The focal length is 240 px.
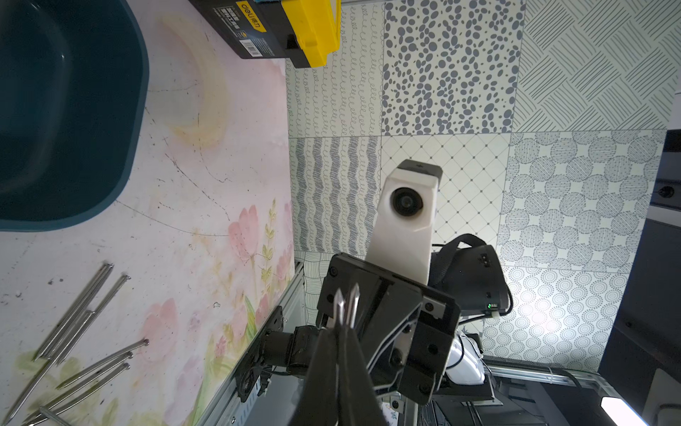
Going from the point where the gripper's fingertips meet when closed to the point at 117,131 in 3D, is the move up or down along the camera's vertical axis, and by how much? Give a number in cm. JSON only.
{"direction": "up", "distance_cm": 10.4}

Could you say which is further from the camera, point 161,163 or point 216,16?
point 216,16

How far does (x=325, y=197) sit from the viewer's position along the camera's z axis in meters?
0.768

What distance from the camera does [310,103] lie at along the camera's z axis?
715 mm

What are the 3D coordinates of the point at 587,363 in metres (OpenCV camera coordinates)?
(0.781, 0.453, 0.740)

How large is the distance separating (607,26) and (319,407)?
92.1cm

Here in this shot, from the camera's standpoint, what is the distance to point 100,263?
0.720 ft

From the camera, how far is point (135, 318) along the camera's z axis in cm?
25.3

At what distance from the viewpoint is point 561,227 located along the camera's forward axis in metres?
0.658

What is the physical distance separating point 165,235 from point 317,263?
57.7cm

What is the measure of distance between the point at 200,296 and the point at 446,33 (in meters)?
0.776

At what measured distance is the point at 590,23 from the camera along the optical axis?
1.836 ft

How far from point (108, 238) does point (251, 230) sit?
0.870 feet

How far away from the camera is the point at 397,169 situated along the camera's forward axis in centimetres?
16.4

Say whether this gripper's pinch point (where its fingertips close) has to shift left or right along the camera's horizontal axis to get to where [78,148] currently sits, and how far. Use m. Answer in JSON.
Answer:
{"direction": "left", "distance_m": 0.191}

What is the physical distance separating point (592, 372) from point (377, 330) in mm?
1071

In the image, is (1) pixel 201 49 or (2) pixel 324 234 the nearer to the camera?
(1) pixel 201 49

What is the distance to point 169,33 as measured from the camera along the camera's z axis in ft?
0.931

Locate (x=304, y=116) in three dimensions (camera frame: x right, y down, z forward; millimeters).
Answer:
(-94, -258, 725)

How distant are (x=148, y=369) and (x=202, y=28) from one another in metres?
0.412

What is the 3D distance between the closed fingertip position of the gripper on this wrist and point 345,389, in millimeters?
30

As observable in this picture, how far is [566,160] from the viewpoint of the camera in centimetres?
62.2

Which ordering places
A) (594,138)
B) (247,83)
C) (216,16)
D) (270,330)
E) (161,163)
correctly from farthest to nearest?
(594,138) → (270,330) → (247,83) → (216,16) → (161,163)

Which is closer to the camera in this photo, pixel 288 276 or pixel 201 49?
pixel 201 49

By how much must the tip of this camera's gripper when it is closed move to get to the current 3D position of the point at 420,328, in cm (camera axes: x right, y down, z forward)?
(6.1, 3.1, 7.6)

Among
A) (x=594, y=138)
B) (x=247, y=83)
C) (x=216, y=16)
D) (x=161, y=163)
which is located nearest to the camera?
(x=161, y=163)

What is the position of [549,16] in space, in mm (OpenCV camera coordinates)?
(514, -429, 571)
